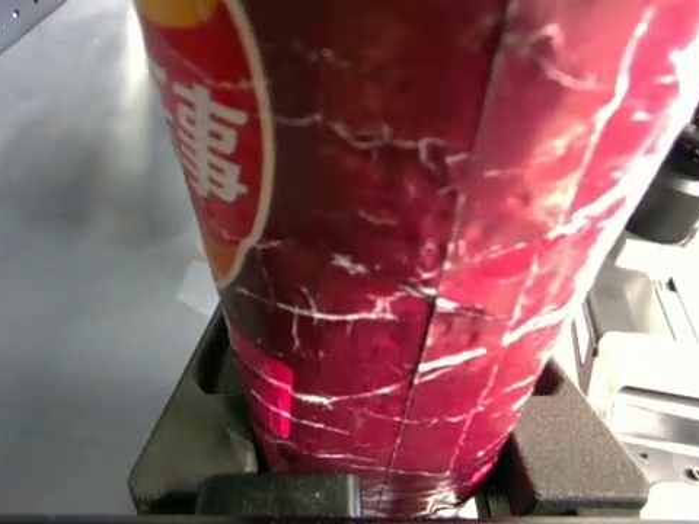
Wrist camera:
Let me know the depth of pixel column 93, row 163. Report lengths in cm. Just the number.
28.2
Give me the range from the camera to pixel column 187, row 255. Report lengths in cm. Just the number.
25.3
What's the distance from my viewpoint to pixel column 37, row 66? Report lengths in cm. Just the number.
32.0
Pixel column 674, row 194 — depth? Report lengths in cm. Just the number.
40.9
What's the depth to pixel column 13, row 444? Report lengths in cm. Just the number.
17.2
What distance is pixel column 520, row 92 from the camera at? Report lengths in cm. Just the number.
3.6
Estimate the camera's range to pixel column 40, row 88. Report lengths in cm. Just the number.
30.9
